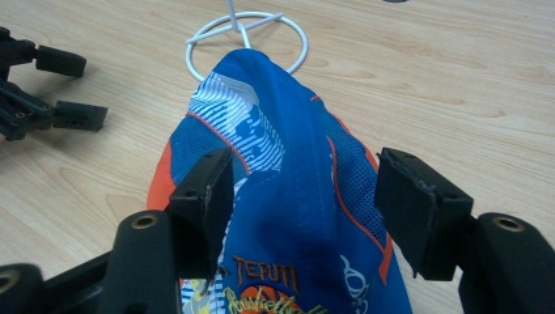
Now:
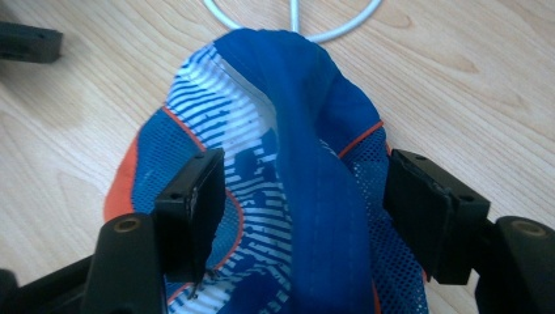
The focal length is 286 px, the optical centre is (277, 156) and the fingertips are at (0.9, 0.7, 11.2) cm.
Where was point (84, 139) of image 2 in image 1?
[124, 170]
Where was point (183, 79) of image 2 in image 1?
[196, 99]
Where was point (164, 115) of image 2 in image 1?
[190, 116]
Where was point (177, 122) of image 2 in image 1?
[199, 119]
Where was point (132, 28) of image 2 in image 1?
[151, 101]
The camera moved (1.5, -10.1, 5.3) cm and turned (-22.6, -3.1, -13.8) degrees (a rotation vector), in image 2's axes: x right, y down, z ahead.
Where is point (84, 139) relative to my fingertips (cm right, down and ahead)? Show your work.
Match in image 1: (124, 170)
Lens distortion: small
With the camera's turn undone = (124, 170) rotated by (22.6, 3.1, 13.8) degrees = (146, 17)
Disparity in y = 17 - 139 = -122 px
Pixels from centre = 17 - 156 = -139 px
Depth = (focal length * move down - pixels from centre * move ahead) / disparity = (286 * (-10.1) - (-139) * 5.3) / (-122) = (-2888.6 - (-736.7)) / (-122) = -2151.9 / (-122) = 17.6 cm
Right of the camera = (x - centre x) * depth / focal length = (84 - 277) * 17.6 / 286 = -11.9 cm
Down from the camera = (y - centre y) * depth / focal length = (139 - 156) * 17.6 / 286 = -1.0 cm
Offset = (right, down, depth) - fingertips = (-11.9, -1.0, 17.6) - (0.9, 0.7, 11.2) = (-12.8, -1.7, 6.4) cm
Is that point where the fingertips would close? no
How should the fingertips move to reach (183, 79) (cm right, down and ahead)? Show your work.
Match in image 1: (196, 99)
Lens distortion: small
With the camera's turn undone = (196, 99) rotated by (22.6, 3.1, 13.8) degrees = (233, -54)
Disparity in y = -54 - 79 = -133 px
Pixels from centre = -54 - 156 = -210 px
Depth = (focal length * move down - pixels from centre * move ahead) / disparity = (286 * (-10.1) - (-210) * 5.3) / (-133) = (-2888.6 - (-1113)) / (-133) = -1775.6 / (-133) = 13.4 cm
Right of the camera = (x - centre x) * depth / focal length = (183 - 277) * 13.4 / 286 = -4.4 cm
Down from the camera = (y - centre y) * depth / focal length = (79 - 156) * 13.4 / 286 = -3.6 cm
Offset = (right, down, depth) - fingertips = (-4.4, -3.6, 13.4) - (0.9, 0.7, 11.2) = (-5.3, -4.3, 2.2) cm
Is that point where the fingertips would close? no
